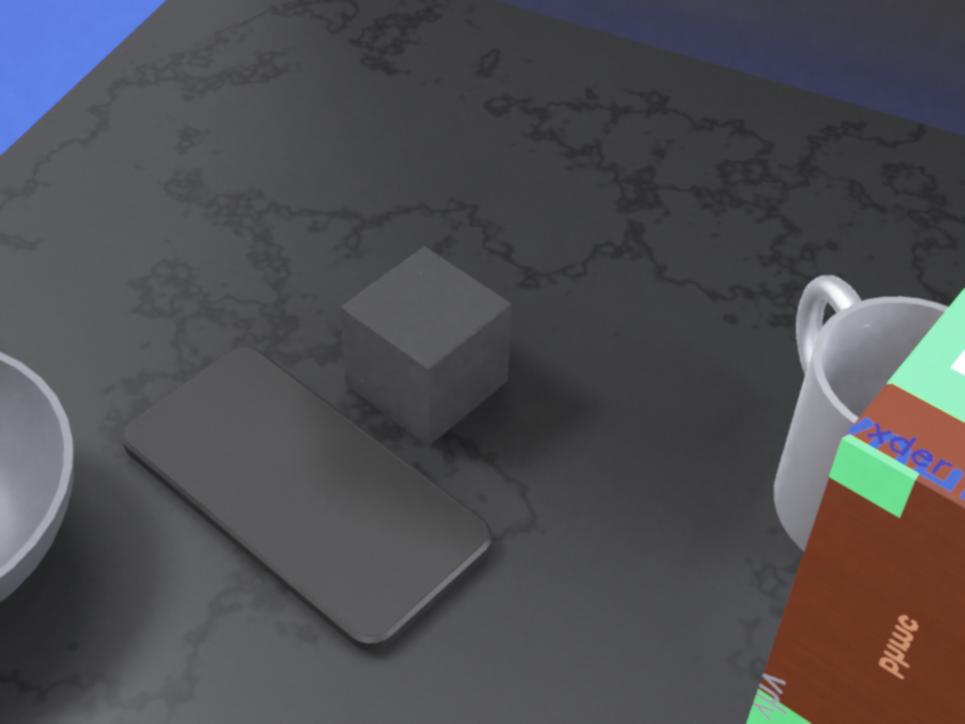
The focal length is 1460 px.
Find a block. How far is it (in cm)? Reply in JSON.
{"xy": [426, 344], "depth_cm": 55.4}
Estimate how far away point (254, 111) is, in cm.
71.9
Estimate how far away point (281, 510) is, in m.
0.548
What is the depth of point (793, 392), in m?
0.606
